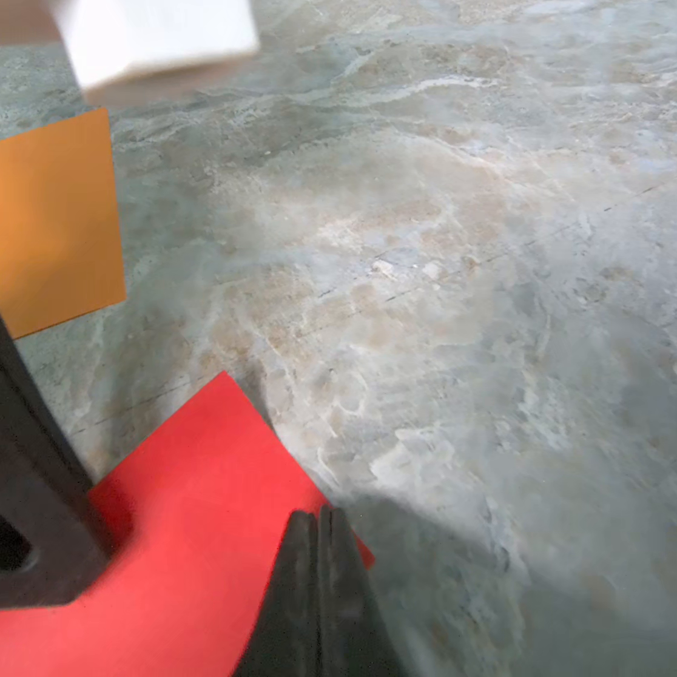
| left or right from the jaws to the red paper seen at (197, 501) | Left |
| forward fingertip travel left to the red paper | 0.9 cm |
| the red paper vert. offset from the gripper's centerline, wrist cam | Up by 0.1 cm |
